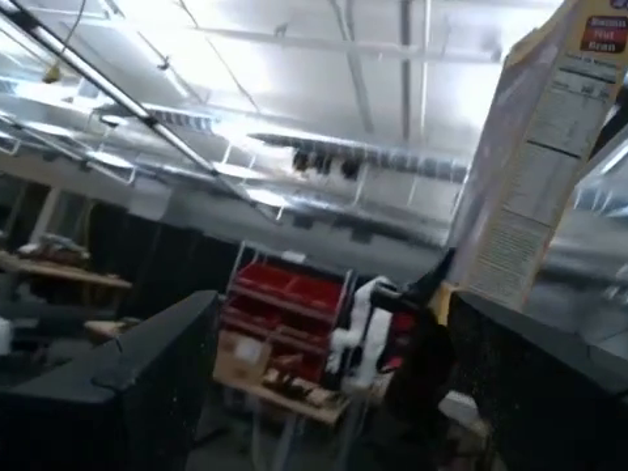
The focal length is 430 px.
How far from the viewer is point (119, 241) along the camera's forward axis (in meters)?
4.75

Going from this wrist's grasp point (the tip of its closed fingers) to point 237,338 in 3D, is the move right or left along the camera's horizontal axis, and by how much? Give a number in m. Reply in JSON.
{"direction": "left", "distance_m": 0.524}

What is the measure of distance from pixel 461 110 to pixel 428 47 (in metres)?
0.75

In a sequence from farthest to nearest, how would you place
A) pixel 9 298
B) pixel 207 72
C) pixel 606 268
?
pixel 606 268, pixel 207 72, pixel 9 298

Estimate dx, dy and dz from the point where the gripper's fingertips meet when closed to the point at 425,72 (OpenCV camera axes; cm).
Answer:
(79.6, -119.6, 296.3)

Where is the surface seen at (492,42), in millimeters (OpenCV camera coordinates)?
(1108, -1201, 2648)

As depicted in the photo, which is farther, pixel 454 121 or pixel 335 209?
pixel 335 209

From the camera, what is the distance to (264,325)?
4.46m

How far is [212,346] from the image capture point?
97 mm

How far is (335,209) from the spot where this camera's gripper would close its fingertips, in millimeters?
4849

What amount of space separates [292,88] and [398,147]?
116.8 centimetres

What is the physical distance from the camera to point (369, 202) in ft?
15.98

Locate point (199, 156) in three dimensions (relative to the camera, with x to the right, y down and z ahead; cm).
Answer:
(-126.5, -87.2, 464.2)

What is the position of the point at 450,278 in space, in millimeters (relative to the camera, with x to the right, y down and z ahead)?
(146, 46, 458)

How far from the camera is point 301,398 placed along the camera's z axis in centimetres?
281.5

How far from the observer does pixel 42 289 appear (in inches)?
144.21

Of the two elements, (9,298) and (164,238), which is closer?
(9,298)

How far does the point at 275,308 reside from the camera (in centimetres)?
453.6

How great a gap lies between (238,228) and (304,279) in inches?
40.28

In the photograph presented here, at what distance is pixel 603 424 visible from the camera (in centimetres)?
6.2

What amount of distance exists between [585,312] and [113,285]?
16.170 ft

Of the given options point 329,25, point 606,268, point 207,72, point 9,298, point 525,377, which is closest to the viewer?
point 525,377

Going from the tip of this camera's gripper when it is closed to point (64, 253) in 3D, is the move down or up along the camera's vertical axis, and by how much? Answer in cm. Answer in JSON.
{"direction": "down", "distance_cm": 14.6}

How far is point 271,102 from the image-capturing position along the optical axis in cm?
396.0

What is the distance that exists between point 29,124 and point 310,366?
14.807 ft

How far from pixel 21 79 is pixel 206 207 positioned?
2398 mm

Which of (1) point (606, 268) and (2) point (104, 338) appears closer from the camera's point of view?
(2) point (104, 338)
